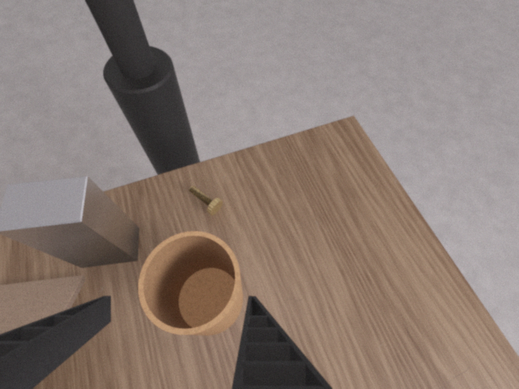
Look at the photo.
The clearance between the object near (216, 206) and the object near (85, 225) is 6.3 cm.
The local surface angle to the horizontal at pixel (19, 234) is 90°.
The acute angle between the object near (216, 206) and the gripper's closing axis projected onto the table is 38°.
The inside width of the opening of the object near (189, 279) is 5.6 cm.
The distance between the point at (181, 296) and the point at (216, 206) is 9.3 cm.
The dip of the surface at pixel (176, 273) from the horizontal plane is 90°.
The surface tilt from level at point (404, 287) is 0°.
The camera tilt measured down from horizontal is 64°.
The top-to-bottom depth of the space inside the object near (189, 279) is 9.9 cm.
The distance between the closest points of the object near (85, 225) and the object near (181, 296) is 5.0 cm.
